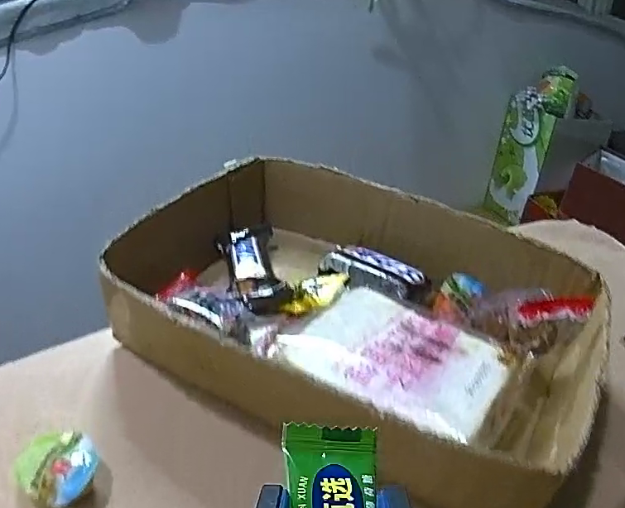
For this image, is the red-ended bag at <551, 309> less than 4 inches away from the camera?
no

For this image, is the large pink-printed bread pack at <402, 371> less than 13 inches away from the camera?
yes

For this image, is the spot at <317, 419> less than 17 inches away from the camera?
yes

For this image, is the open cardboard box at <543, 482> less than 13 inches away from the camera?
yes

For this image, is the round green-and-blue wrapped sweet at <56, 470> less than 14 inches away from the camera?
yes

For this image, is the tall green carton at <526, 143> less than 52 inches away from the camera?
yes

